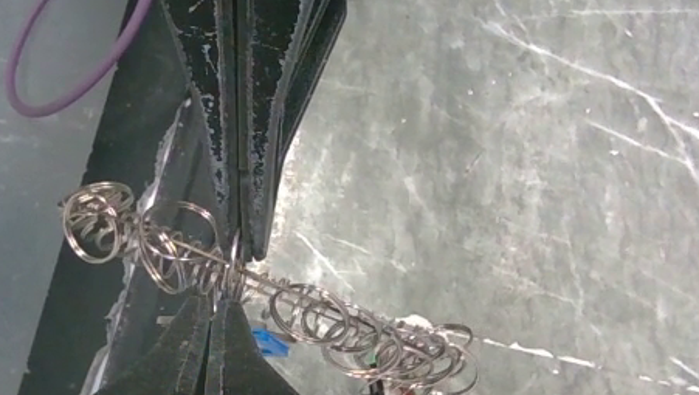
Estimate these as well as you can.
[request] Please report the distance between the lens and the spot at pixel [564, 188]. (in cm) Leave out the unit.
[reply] 42.2
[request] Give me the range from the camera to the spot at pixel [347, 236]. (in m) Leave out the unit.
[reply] 0.422
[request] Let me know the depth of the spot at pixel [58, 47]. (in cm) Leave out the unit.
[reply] 47.1
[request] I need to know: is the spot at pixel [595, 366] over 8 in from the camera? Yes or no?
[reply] Yes
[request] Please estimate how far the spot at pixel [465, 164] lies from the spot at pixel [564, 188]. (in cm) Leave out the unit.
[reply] 5.8
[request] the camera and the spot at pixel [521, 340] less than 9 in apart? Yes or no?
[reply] No
